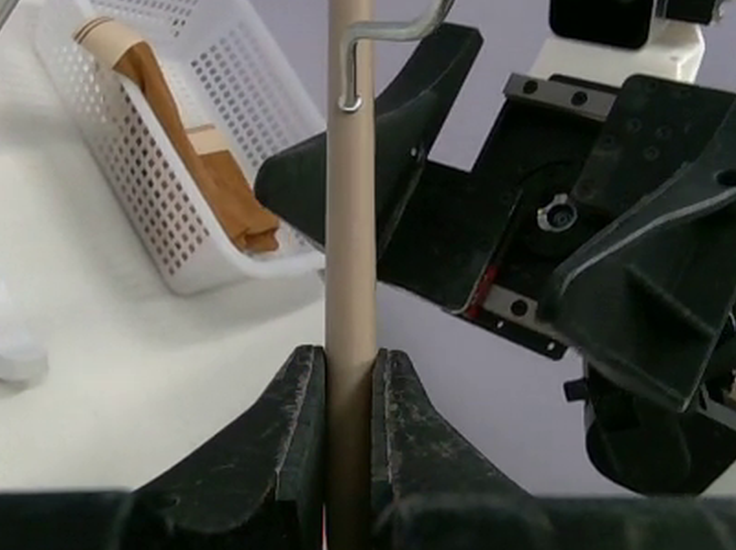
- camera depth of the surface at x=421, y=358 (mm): 819
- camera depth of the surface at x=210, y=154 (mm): 738
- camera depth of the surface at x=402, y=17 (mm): 767
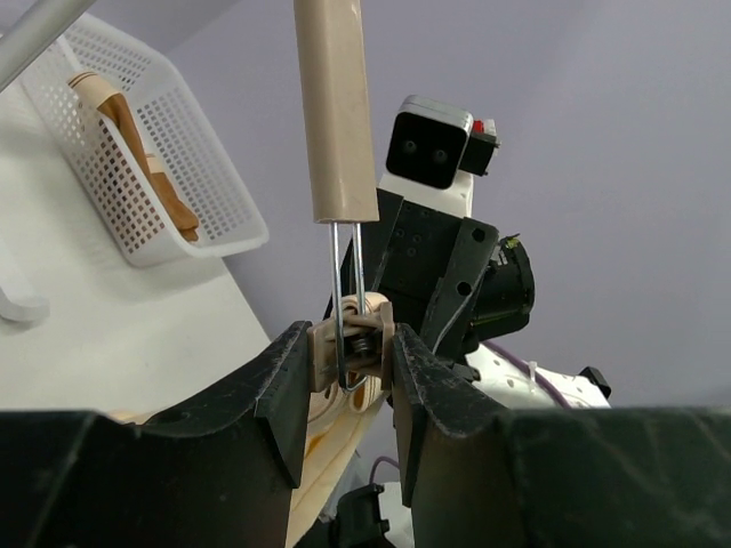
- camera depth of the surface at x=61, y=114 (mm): 531
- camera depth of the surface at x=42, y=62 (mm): 516
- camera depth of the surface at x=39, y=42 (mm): 348
